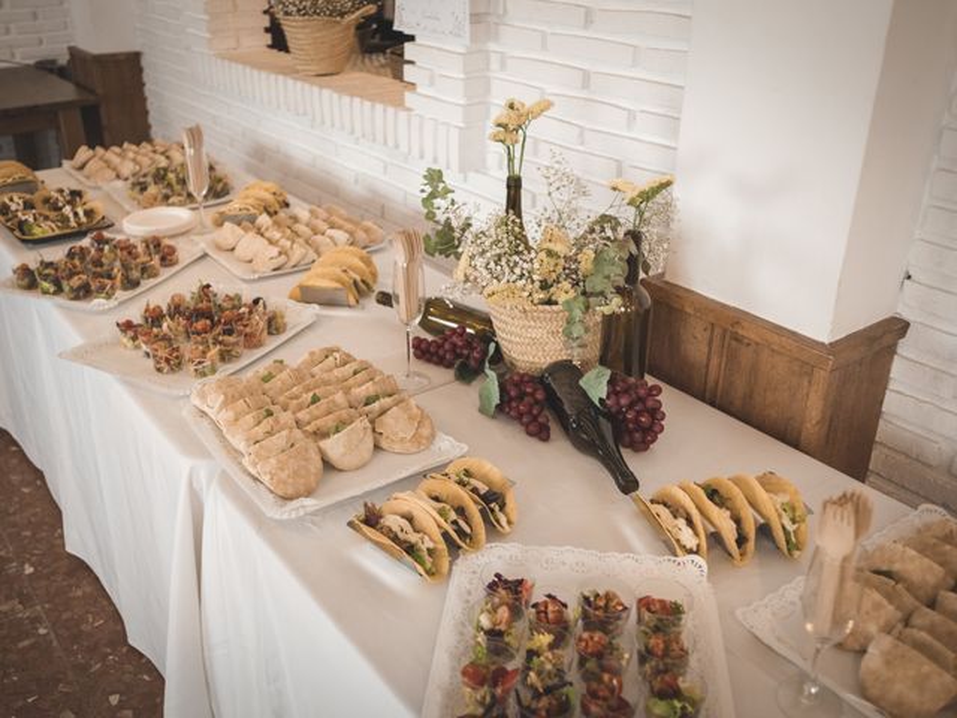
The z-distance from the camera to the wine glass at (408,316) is 2.0 m.
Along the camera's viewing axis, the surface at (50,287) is 2.4 m out.
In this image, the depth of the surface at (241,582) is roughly 1.8 m.
